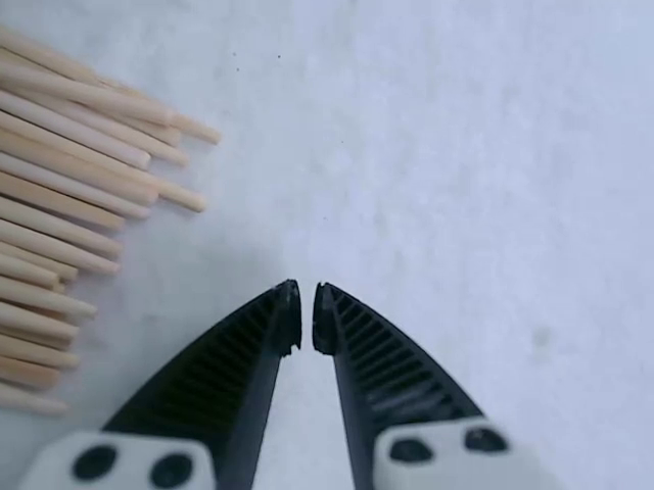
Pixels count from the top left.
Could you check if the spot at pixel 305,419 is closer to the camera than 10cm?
No.
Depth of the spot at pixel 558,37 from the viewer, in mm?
The camera is 201mm from the spot at pixel 558,37.
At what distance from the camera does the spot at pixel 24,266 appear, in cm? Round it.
The camera is 13cm from the spot at pixel 24,266.
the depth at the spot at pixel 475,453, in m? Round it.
It's roughly 0.08m from the lens.
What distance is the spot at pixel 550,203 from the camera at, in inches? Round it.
Roughly 7in from the viewpoint.
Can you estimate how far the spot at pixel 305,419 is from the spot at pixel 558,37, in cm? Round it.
About 19cm.
